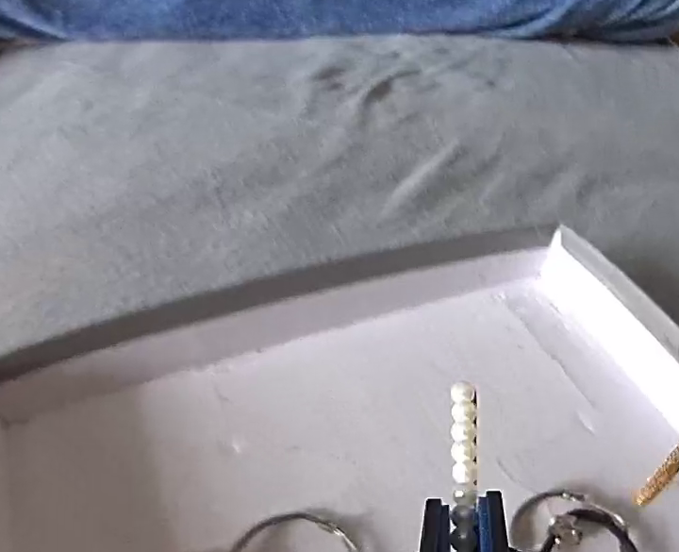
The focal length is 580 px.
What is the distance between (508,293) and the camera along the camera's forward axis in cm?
29.0

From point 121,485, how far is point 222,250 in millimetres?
156

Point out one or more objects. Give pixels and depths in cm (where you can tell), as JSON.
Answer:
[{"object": "pearl hairpin", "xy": [463, 430]}, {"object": "shallow white tray", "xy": [297, 354], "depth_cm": 25.6}]

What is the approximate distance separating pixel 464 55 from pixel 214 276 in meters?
0.522

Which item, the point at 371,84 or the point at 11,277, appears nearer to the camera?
the point at 11,277

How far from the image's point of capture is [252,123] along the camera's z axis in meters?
0.459

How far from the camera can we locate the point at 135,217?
354 millimetres

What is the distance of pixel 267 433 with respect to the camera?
223 mm

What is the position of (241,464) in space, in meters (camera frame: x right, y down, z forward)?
(-0.039, 0.070, 0.211)

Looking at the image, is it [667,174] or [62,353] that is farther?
[667,174]

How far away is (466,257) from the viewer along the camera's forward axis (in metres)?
0.276

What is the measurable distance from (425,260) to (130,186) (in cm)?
22.5

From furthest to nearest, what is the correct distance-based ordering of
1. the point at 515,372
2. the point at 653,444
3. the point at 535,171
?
the point at 535,171 → the point at 515,372 → the point at 653,444

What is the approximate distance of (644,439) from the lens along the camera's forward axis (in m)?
0.219

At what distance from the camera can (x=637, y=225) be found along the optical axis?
37.5 cm

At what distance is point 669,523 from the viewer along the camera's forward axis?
0.185 meters

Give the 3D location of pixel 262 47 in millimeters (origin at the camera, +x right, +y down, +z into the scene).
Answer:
(-103, -277, 667)

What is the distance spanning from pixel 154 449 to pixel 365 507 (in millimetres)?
87
